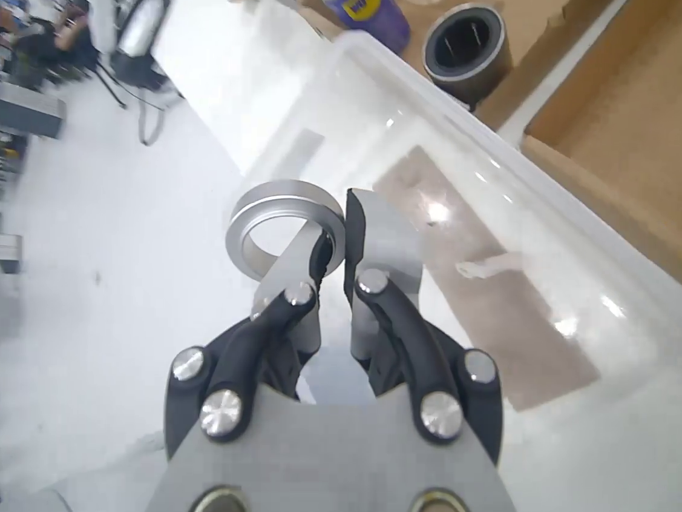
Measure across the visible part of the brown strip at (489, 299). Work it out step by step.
Physical size ≈ 21.2 cm
Edges: (393, 167), (560, 395)
Size in the image = √((560 − 393)² + (395 − 167)²) = 283 px
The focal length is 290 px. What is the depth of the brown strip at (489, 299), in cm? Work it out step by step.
Distance = focal length × physical size ÷ size in the image = 290 × 21.2 ÷ 283 = 21.7 cm
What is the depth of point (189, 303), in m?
1.674
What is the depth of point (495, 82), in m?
0.178
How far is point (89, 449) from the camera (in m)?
2.121
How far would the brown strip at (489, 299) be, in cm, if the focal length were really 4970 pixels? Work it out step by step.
Distance = focal length × physical size ÷ size in the image = 4970 × 21.2 ÷ 283 = 372.3 cm
